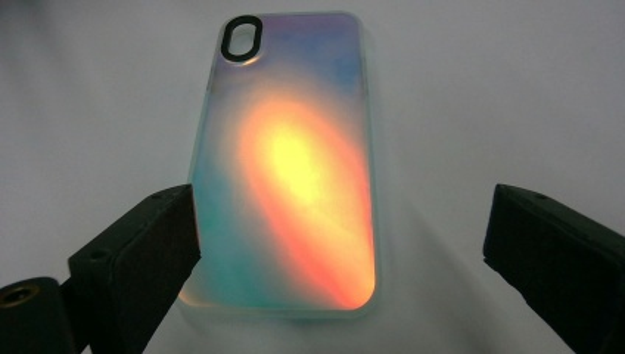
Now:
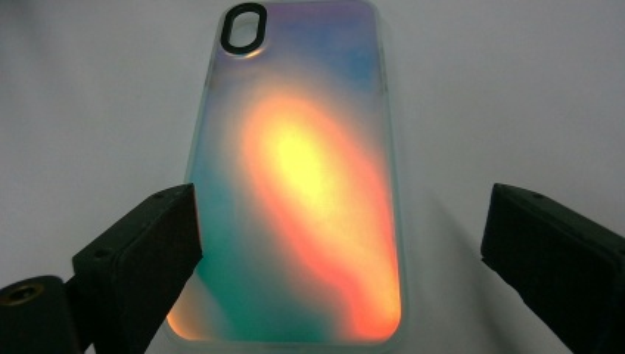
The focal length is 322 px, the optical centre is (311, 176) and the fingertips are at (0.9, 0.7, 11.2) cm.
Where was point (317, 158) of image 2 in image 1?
[306, 152]
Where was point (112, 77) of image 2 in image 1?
[122, 80]
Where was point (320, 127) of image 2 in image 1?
[309, 126]
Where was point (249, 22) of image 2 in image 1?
[247, 33]
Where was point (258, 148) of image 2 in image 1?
[254, 144]
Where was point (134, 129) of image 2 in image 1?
[142, 127]
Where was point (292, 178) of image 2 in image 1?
[284, 170]
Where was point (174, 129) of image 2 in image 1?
[179, 128]
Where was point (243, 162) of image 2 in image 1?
[241, 157]
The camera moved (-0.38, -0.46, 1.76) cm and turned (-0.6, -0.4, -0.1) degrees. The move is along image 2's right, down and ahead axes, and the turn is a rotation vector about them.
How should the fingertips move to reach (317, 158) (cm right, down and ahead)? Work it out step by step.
In image 1: (306, 152)
Lens distortion: small
Corrected for the turn = (306, 152) rotated by (0.6, 0.4, 0.1) degrees = (308, 149)
Shift in x = 308 − 317 = -9 px, too small to triangulate
Depth by eye ≈ 12.1 cm
Right of the camera = (x − centre x) × depth ÷ focal length = (317 − 311) × 12.1 ÷ 322 = 0.2 cm
Down from the camera = (y − centre y) × depth ÷ focal length = (158 − 176) × 12.1 ÷ 322 = -0.7 cm
Offset = (right, down, depth) − fingertips = (0.2, -0.7, 12.1) − (0.9, 0.7, 11.2) = (-0.7, -1.4, 0.9) cm
Would the fingertips close on that exact spot? maybe
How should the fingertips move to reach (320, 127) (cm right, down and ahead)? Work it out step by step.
In image 1: (309, 126)
Lens distortion: small
Corrected for the turn = (309, 126) rotated by (0.6, 0.4, 0.1) degrees = (311, 123)
Shift in x = 311 − 320 = -9 px, too small to triangulate
Depth by eye ≈ 12.7 cm
Right of the camera = (x − centre x) × depth ÷ focal length = (320 − 311) × 12.7 ÷ 322 = 0.4 cm
Down from the camera = (y − centre y) × depth ÷ focal length = (127 − 176) × 12.7 ÷ 322 = -1.9 cm
Offset = (right, down, depth) − fingertips = (0.4, -1.9, 12.7) − (0.9, 0.7, 11.2) = (-0.5, -2.6, 1.5) cm
Would the fingertips close on that exact spot? no
